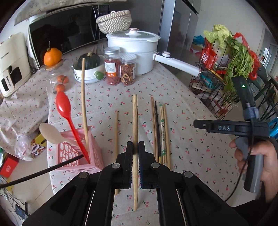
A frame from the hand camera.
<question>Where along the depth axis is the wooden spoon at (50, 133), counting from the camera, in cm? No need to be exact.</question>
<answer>~14 cm.</answer>
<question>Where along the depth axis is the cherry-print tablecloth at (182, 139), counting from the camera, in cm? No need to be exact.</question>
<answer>~29 cm.</answer>
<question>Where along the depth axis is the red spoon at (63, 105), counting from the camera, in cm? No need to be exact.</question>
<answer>~15 cm.</answer>
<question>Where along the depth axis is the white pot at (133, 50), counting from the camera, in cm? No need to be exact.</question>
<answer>~34 cm.</answer>
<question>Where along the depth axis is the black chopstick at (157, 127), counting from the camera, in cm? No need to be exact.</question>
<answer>~31 cm.</answer>
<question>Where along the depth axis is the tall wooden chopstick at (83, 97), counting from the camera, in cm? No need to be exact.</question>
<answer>~15 cm.</answer>
